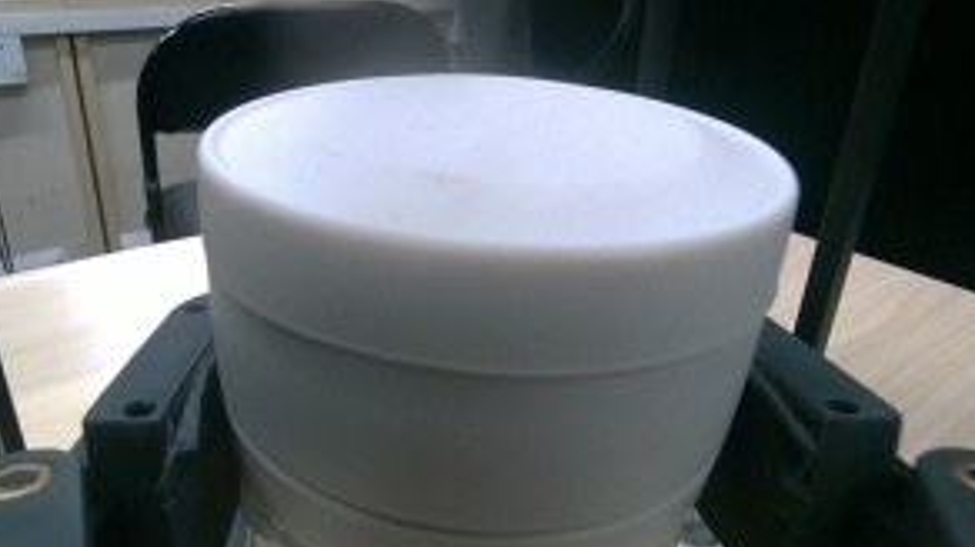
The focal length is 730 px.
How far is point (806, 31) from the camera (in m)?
1.283
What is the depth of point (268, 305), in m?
0.062
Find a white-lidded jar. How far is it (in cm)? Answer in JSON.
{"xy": [499, 341], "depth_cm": 5.5}
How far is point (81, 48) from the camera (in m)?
1.465
